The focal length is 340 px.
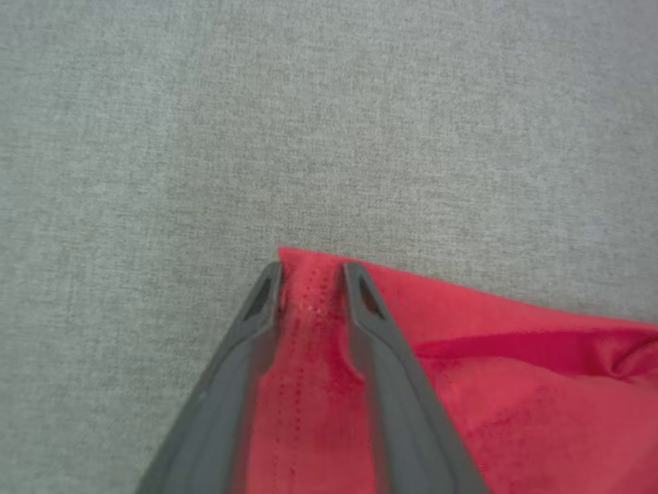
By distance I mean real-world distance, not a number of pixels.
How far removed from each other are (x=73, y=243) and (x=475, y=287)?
0.412 ft

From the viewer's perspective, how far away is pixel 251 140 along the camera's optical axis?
0.11m

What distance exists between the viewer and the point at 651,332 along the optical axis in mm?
108

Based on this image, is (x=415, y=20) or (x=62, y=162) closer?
(x=62, y=162)

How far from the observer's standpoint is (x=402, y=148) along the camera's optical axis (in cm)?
11.2

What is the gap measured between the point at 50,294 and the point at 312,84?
107 mm

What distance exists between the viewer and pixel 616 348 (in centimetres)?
10.8

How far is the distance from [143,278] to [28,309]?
0.119 feet

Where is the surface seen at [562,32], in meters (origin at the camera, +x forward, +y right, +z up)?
(0.128, 0.090, 0.083)

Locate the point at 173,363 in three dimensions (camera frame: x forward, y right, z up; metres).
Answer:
(0.096, -0.046, -0.034)

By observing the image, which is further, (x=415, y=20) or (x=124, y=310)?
(x=415, y=20)

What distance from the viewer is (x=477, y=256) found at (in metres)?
0.11

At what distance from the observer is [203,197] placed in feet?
0.34

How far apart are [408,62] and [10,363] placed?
16.0cm

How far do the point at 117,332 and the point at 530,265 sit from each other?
13.0 cm

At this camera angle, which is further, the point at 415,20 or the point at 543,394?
the point at 415,20

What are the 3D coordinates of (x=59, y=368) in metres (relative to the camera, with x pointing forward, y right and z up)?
(0.093, -0.079, -0.036)

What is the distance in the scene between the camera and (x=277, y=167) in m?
0.11

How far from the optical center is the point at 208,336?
9.8cm

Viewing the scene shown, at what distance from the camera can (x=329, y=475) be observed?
9.7 centimetres

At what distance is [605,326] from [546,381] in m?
0.03
